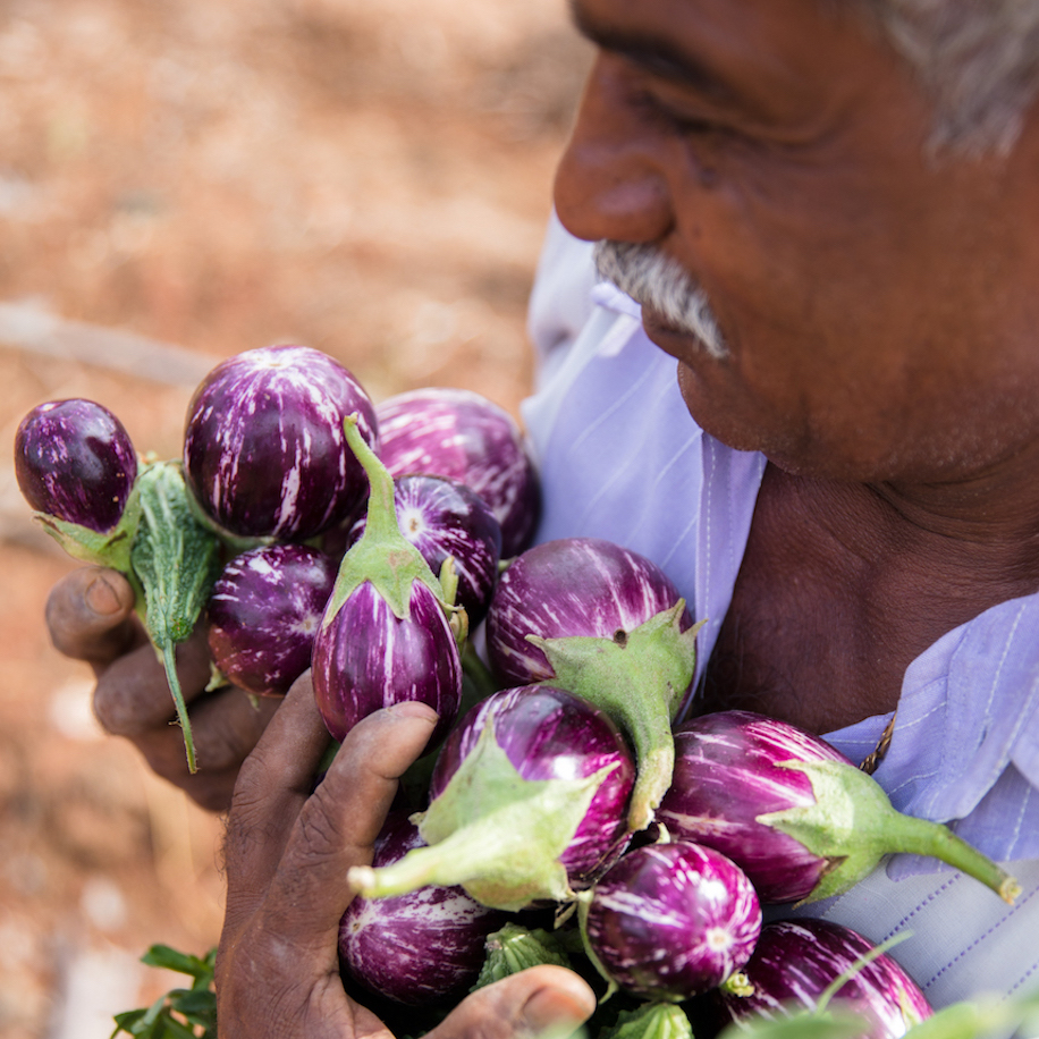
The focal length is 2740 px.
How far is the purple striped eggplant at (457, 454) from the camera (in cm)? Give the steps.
Edges: (377, 404), (537, 523)
Real size ≈ 6.3 cm
Size in pixels = √((537 - 377)² + (523 - 404)²) = 199 px
Depth = focal length · real size / size in pixels = 2740 · 6.3 / 199 = 86.7 cm
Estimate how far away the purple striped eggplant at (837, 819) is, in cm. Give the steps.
Edges: (732, 710), (1009, 901)
Real size ≈ 8.9 cm
Size in pixels = √((1009 - 732)² + (901 - 710)²) = 336 px
Depth = focal length · real size / size in pixels = 2740 · 8.9 / 336 = 72.6 cm
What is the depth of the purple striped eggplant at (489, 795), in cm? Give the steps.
Edges: (544, 689), (379, 898)
Real size ≈ 6.8 cm
Size in pixels = √((544 - 379)² + (898 - 689)²) = 266 px
Depth = focal length · real size / size in pixels = 2740 · 6.8 / 266 = 70.0 cm
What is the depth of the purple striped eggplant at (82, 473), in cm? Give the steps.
Edges: (77, 398), (77, 524)
Real size ≈ 3.6 cm
Size in pixels = 524 - 398 = 126 px
Depth = focal length · real size / size in pixels = 2740 · 3.6 / 126 = 78.3 cm
